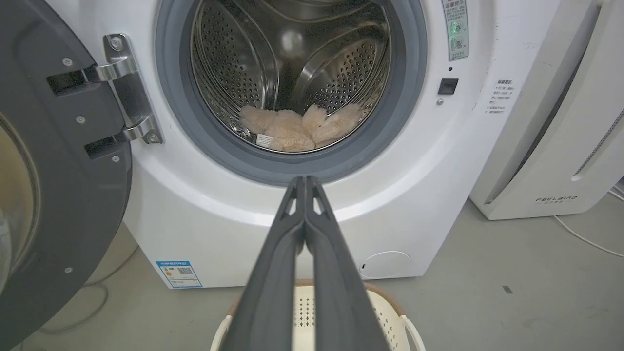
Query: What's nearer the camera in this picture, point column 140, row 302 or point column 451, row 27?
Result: point column 451, row 27
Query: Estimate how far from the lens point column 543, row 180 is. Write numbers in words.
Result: sixty-four centimetres
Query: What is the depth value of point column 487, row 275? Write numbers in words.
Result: sixty-two centimetres
